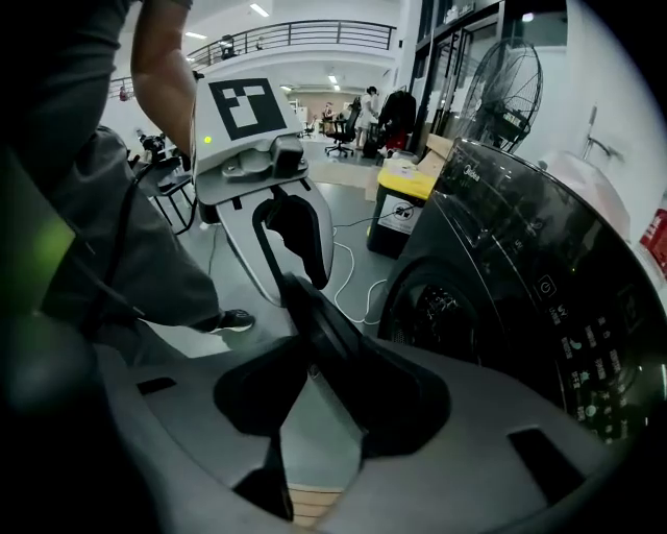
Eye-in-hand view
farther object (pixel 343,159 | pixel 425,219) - Pixel 343,159.
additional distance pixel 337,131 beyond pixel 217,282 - 1.94 metres.
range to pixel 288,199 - 0.14 metres.
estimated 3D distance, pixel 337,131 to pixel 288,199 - 3.91 metres.
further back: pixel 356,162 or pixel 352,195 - Pixel 356,162.
